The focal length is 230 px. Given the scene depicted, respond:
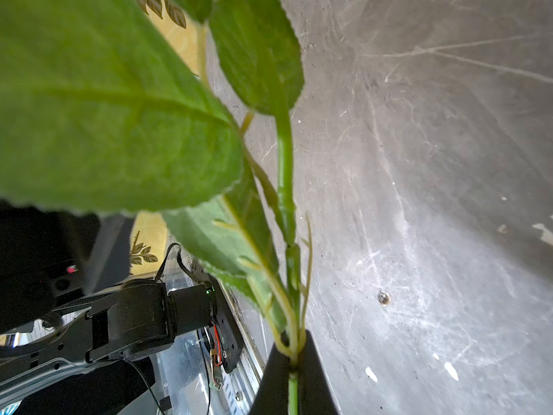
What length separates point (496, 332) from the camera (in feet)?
0.381

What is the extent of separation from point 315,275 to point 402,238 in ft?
0.296

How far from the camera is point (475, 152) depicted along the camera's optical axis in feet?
0.403

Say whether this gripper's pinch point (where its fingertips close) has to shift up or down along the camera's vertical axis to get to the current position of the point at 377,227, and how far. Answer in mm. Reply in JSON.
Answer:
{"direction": "up", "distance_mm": 37}

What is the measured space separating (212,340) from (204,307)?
0.067 meters

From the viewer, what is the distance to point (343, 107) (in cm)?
19.3

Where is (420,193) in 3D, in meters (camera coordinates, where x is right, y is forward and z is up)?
(0.093, 0.145, 0.008)

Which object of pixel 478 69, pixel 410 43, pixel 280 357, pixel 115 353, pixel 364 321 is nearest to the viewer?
pixel 280 357

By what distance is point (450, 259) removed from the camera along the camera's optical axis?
133 mm

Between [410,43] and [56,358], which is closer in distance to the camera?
[410,43]

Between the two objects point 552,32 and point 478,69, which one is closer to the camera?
point 552,32

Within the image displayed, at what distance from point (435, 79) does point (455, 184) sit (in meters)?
0.062

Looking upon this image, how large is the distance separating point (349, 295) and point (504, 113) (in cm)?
14.8

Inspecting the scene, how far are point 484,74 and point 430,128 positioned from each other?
0.034 meters

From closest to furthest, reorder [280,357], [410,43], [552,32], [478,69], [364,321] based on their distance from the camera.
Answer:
[280,357] < [552,32] < [478,69] < [410,43] < [364,321]

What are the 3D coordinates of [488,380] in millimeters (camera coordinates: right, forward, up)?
(115, 119, -88)

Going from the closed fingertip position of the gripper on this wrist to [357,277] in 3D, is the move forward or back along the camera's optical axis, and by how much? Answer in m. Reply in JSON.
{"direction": "forward", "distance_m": 0.089}

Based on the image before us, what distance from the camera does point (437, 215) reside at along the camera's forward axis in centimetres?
13.8

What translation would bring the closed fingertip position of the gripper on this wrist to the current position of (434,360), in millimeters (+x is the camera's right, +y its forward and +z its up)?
(93, 45, -38)

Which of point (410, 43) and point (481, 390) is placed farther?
point (410, 43)

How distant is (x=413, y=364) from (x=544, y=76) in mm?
166

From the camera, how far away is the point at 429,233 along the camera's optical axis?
142mm

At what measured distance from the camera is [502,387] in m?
0.115

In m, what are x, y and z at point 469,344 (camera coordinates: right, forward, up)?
(0.110, 0.126, -0.072)

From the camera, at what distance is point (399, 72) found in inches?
6.14

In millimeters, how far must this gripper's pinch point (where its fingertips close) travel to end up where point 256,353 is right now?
247

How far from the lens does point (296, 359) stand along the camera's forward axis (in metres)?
0.078
